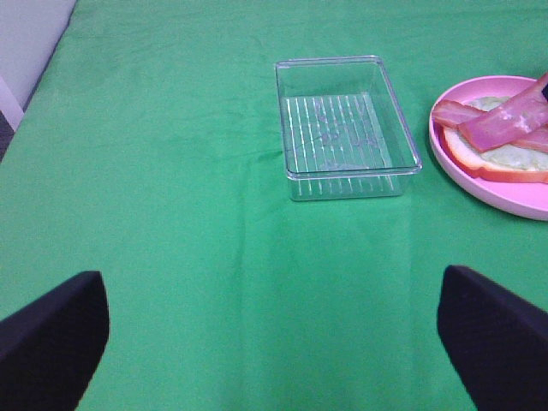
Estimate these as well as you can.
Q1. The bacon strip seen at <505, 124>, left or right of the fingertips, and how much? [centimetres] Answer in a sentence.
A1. The horizontal offset in the image from the tool tip to the bacon strip seen at <505, 124> is 26.2 cm right.

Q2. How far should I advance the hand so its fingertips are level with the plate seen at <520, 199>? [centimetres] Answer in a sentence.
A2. Looking down the gripper's axis, the fingertips are behind the plate seen at <520, 199> by 30.1 cm.

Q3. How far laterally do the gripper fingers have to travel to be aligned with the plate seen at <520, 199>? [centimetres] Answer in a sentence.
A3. The lateral move that lines the hand up with the plate seen at <520, 199> is 25.9 cm right.

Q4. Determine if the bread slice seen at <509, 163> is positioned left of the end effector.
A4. No.

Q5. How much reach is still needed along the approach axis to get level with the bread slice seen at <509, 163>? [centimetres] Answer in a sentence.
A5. Only counting the approach direction, the bread slice seen at <509, 163> is forward of the fingertip plane by 31.8 cm.

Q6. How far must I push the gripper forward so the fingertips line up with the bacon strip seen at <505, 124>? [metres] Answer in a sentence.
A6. In the gripper's forward direction, the gap from the tips to the bacon strip seen at <505, 124> measures 0.358 m.

